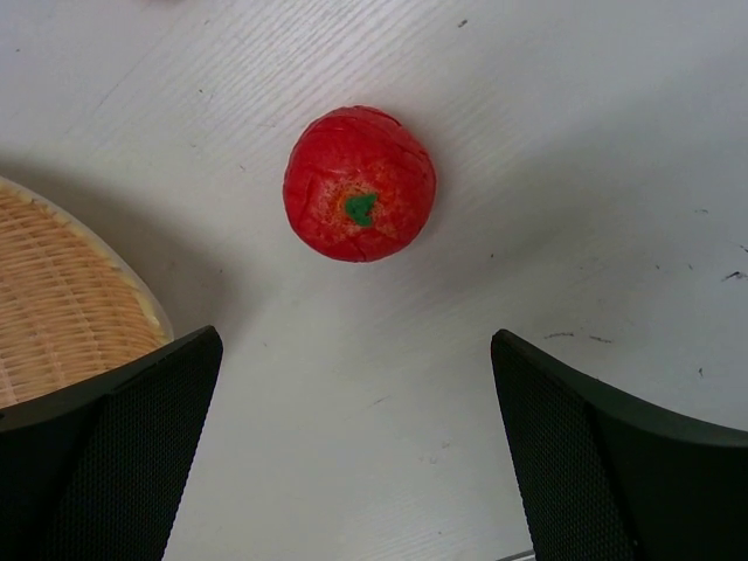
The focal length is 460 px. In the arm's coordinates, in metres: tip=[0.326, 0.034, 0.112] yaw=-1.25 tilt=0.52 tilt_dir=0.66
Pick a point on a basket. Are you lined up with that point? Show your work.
Basket: pixel (78, 314)
Going straight down, the gripper lands at: (399, 246)
Offset right in the image ≈ -0.202 m
Offset up in the image ≈ -0.055 m
Image right, in the arm's axes = (cos(yaw), sin(yaw)) = (cos(-1.25), sin(-1.25)) = (0.315, -0.949)
Image up, in the arm's axes = (-sin(yaw), cos(yaw)) = (0.949, 0.315)
Move = offset right × image right + offset up × image up = -0.202 × (0.315, -0.949) + (-0.055) × (0.949, 0.315) = (-0.116, 0.174) m
Goal = tip + move = (0.326, 0.034) + (-0.116, 0.174) = (0.210, 0.208) m
Length of the move = √((-0.116)² + 0.174²) = 0.209 m
Lined up (within 0.02 m)? 0.209 ≥ 0.02, so no
